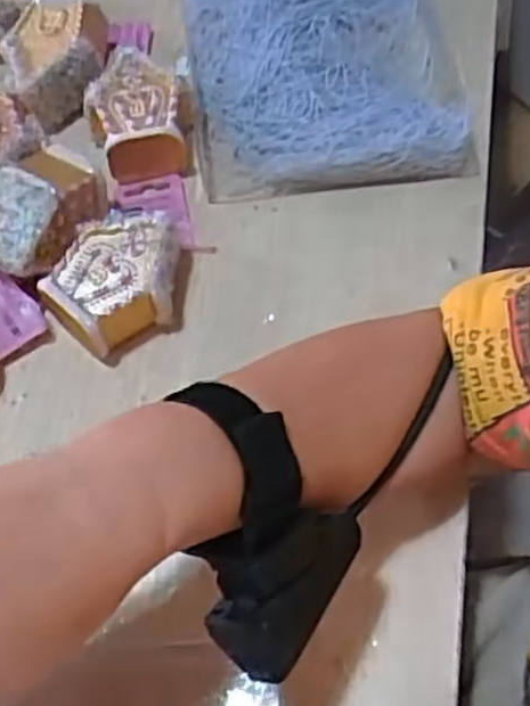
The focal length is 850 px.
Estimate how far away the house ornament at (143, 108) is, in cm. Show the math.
Endpoints: (131, 48), (131, 184)
Real size: about 9.0 cm
Size in the image = 184 - 48 = 136 px
Distance = focal length * real size / size in the image = 850 * 9.0 / 136 = 56.2 cm
